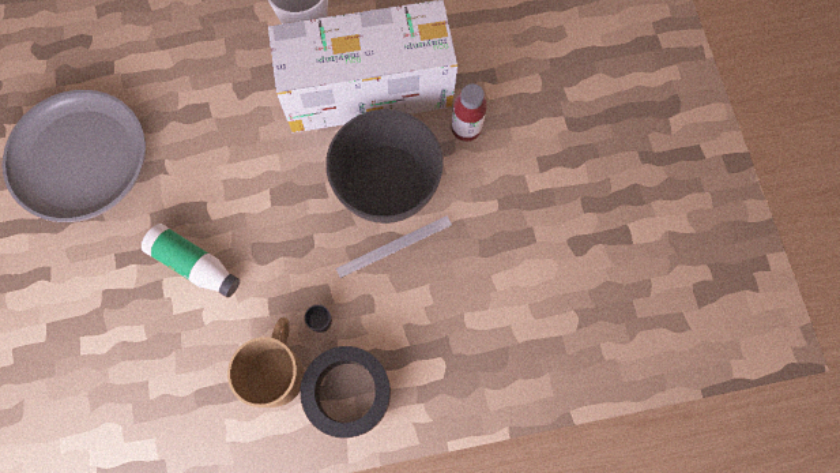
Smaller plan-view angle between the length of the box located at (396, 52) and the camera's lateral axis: 10 deg
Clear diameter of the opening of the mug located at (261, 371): 0.076 meters
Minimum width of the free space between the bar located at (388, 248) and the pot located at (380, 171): 0.022 meters
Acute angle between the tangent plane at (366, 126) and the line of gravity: 11 deg
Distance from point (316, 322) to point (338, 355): 0.071 meters
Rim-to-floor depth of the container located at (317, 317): 0.028 meters
